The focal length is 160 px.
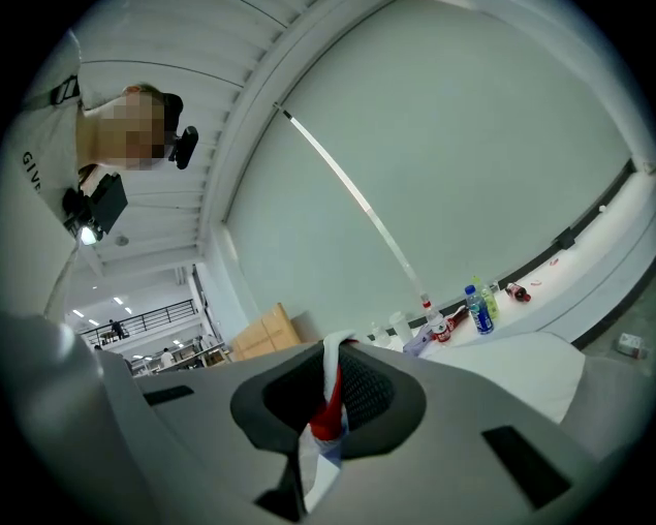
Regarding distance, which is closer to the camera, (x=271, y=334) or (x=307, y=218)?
(x=307, y=218)

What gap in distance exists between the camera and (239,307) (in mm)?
1808

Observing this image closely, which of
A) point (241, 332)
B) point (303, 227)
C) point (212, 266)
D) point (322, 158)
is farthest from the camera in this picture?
point (212, 266)

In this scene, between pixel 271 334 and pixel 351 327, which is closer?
pixel 351 327

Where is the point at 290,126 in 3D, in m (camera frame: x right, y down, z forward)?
(-0.329, -1.194, 1.093)

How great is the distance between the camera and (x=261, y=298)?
5.888 ft

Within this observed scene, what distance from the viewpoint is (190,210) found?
1937 mm

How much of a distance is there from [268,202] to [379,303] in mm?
1337

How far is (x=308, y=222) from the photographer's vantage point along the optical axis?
3.757 feet

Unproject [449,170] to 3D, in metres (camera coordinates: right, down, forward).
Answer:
(0.580, -0.448, 0.562)

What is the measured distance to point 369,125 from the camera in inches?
29.06

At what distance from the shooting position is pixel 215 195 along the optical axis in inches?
70.75

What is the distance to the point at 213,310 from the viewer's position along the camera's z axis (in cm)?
299.1

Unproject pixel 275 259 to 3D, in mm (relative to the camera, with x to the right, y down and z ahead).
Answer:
(-518, -26, 1479)

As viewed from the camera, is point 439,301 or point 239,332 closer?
point 439,301

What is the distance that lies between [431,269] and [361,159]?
737 mm

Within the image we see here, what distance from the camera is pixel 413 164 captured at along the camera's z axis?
0.658m

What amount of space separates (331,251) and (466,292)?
0.807 meters

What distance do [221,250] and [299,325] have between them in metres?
1.566

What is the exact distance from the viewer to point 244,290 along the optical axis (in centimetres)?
190.9

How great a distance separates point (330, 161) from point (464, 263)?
3.267 feet

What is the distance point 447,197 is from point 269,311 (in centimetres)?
151.1

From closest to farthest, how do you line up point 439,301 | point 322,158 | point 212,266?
point 439,301
point 322,158
point 212,266
